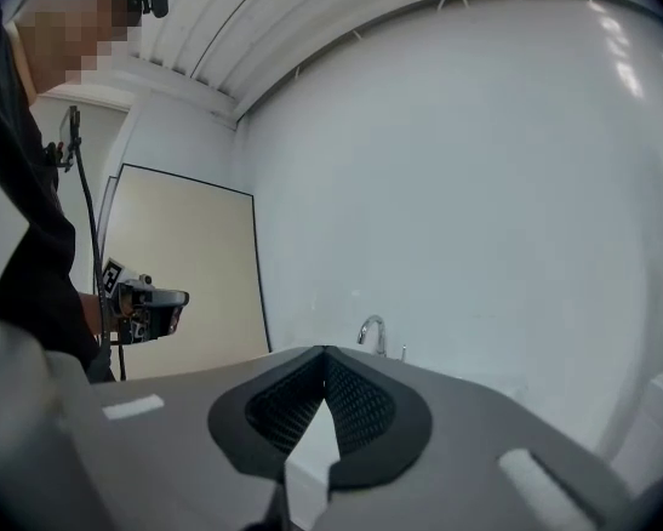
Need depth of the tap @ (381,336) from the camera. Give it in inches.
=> 24.9 inches or so.
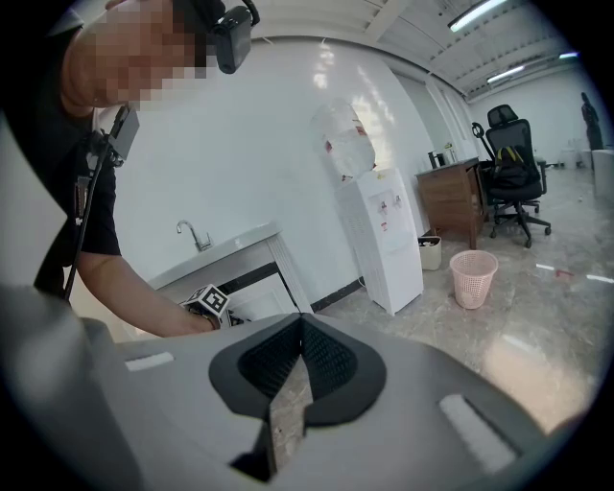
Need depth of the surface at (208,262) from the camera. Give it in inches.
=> 18.3 inches or so.
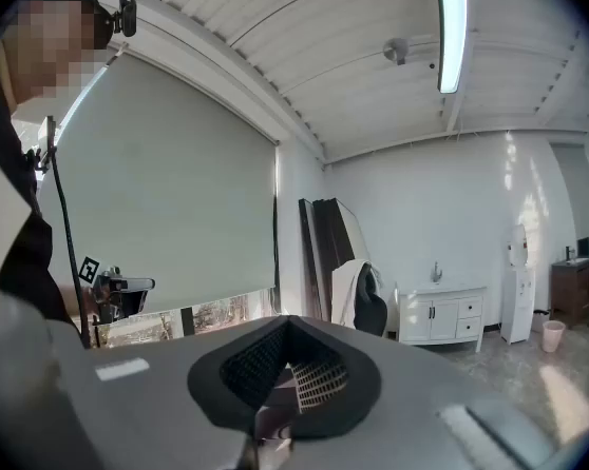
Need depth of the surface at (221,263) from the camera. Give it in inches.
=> 42.9 inches or so.
